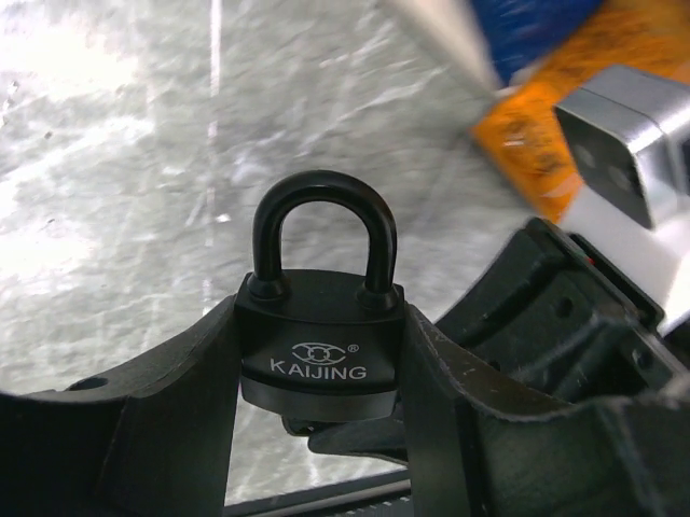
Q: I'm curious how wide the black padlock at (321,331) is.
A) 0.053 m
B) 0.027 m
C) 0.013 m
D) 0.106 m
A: A
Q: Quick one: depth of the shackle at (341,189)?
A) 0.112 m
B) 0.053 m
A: A
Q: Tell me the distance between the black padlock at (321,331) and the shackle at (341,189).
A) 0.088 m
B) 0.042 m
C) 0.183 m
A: B
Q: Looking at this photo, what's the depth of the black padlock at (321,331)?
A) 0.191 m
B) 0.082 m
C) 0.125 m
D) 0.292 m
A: C
